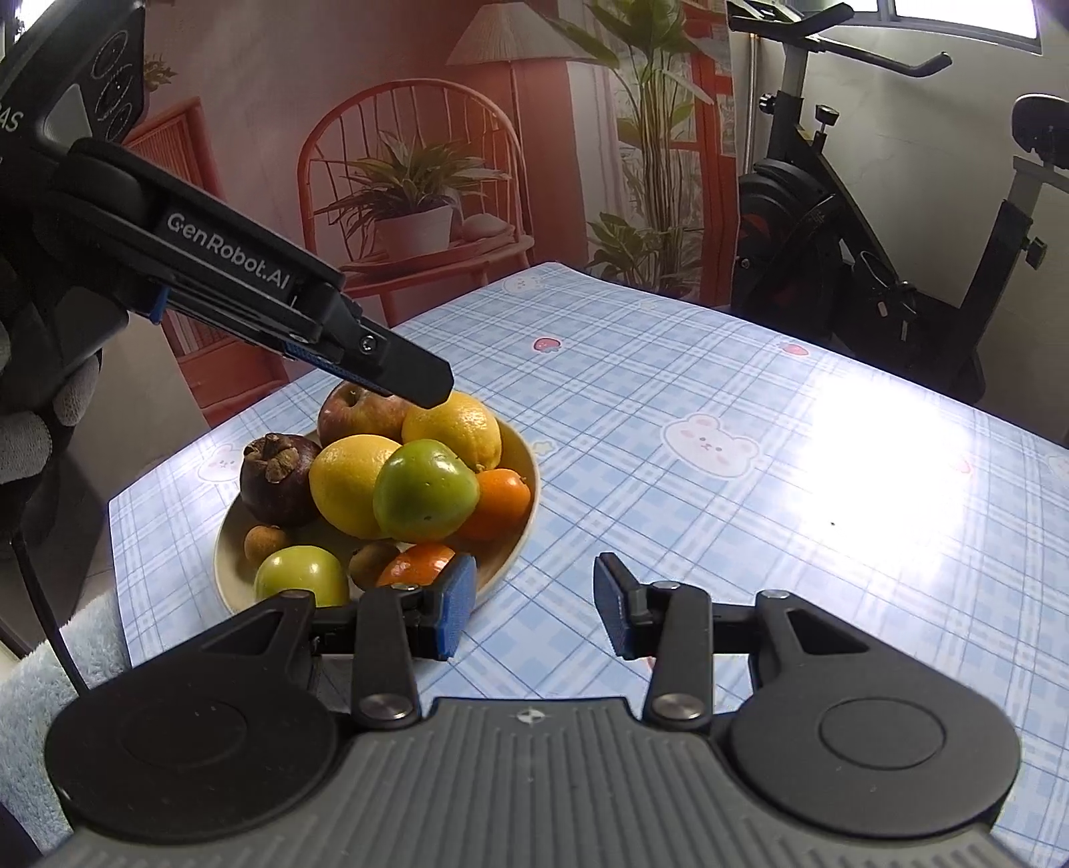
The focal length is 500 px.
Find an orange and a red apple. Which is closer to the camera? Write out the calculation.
Orange: pixel (498, 501), depth ≈ 24.2 cm
Red apple: pixel (355, 411), depth ≈ 28.0 cm
Comparison: 24.2 < 28.0
Answer: orange
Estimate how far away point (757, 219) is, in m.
1.020
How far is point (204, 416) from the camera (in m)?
0.856
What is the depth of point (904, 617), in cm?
18.0
